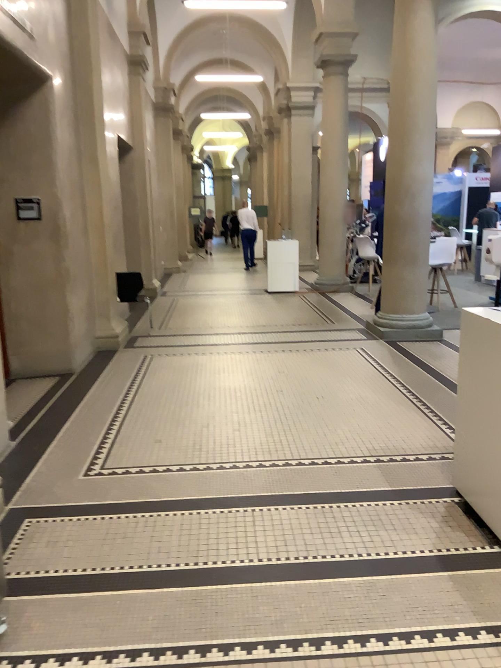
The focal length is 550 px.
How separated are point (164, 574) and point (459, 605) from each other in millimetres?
1167

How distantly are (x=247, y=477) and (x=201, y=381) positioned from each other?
5.94ft

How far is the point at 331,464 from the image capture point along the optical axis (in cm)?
328

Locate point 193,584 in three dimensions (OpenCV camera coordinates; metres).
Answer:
(-0.23, 1.04, 2.25)

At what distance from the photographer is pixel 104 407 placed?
4.26 m

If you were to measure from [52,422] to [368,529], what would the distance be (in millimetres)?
2429

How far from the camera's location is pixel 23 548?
8.22ft

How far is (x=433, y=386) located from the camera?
449cm

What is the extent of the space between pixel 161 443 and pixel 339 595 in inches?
68.5

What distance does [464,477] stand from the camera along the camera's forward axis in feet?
9.22

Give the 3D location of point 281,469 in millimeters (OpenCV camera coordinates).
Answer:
(189, 833, 3229)

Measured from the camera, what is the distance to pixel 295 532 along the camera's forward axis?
259cm

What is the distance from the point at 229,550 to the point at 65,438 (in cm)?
171

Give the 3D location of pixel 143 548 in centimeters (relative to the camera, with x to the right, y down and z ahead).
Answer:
(-48, 99, 249)

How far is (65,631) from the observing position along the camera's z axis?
200cm

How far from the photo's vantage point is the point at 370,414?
4020mm

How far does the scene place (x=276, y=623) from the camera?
202 centimetres
